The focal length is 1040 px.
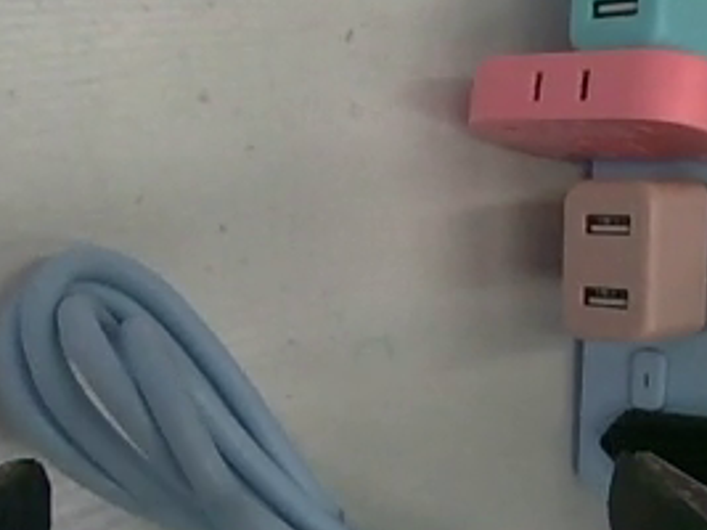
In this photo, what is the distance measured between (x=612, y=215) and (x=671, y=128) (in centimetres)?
2.7

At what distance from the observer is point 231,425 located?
228 mm

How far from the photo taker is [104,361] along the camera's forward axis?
0.216 m

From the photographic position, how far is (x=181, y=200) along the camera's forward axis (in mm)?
241

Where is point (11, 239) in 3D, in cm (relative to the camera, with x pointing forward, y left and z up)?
(22.0, 7.2, 0.5)

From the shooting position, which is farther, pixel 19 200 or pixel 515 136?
pixel 515 136

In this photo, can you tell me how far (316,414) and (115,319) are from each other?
0.210 ft

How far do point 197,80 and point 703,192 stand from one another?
0.133 metres

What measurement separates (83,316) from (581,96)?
0.412 ft

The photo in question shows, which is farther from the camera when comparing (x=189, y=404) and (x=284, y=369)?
(x=284, y=369)

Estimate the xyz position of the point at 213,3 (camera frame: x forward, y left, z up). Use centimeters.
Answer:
(24.3, 3.3, 6.1)

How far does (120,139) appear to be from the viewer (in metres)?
0.233

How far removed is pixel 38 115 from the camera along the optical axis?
0.730 ft

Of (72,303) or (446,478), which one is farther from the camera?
(446,478)

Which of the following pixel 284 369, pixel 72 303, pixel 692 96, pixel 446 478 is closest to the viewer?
pixel 72 303

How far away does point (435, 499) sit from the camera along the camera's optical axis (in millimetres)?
285

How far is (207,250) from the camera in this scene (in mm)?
245

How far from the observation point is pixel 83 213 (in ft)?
0.750

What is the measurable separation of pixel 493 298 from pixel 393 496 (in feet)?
0.206

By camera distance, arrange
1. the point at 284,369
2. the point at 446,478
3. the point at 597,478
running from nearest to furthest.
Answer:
1. the point at 284,369
2. the point at 446,478
3. the point at 597,478

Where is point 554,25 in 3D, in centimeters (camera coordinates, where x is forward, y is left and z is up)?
(30.2, -5.9, 7.0)

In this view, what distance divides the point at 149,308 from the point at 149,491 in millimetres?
40

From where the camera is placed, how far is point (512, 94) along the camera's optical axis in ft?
0.848
